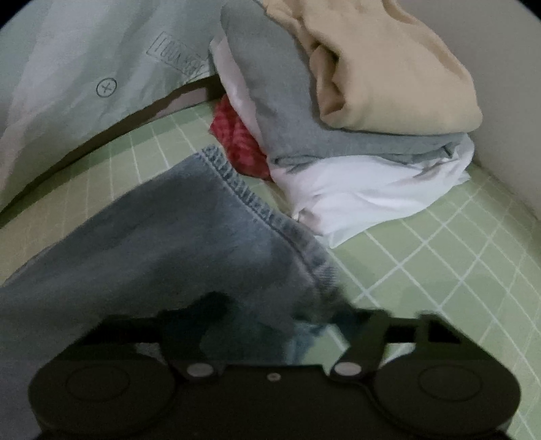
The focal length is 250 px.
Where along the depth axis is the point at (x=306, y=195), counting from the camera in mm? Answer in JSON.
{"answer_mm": 182}
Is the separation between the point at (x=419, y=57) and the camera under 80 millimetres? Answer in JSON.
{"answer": false}
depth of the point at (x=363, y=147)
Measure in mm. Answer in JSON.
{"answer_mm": 171}
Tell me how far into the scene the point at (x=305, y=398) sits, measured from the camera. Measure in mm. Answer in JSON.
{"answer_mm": 46}
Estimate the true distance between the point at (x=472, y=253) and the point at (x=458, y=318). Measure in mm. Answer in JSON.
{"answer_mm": 72}
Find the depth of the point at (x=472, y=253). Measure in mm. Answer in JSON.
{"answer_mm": 176}
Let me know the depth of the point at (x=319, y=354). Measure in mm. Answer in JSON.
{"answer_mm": 127}
